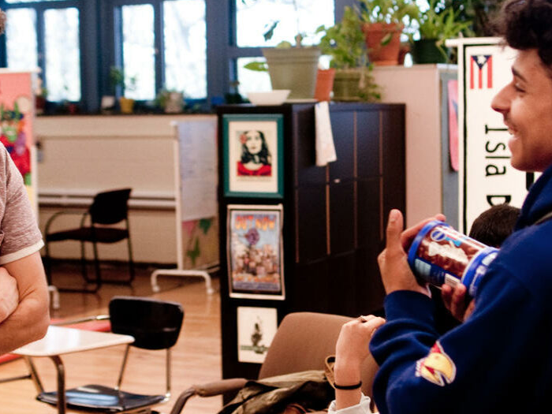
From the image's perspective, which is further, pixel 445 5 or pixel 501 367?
pixel 445 5

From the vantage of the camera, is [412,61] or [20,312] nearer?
[20,312]

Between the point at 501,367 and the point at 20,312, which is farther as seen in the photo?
the point at 20,312

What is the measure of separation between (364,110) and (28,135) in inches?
105

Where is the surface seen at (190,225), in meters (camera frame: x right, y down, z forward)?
(-0.83, 0.18, 9.23)

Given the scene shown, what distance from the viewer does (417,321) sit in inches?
49.8

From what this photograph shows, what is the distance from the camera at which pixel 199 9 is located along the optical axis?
10472mm

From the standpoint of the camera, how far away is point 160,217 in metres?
10.3

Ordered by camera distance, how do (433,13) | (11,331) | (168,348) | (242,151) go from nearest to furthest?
1. (11,331)
2. (168,348)
3. (242,151)
4. (433,13)

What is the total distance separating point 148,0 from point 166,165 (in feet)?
6.27

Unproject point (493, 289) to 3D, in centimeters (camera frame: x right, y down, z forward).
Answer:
(25, 9, 108)

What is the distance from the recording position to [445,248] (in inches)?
49.2

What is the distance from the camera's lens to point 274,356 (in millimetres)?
3213

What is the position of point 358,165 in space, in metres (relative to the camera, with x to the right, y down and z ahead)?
(0.55, -0.28, 6.30)

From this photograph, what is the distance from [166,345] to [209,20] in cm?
680

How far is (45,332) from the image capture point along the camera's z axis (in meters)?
1.96

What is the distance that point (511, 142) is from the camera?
124cm

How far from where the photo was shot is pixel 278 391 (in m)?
2.82

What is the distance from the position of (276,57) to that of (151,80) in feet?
18.1

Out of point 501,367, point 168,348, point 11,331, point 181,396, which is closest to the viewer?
point 501,367

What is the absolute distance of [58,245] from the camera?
10843 mm

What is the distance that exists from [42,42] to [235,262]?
686 centimetres

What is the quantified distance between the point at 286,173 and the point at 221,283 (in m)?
0.73
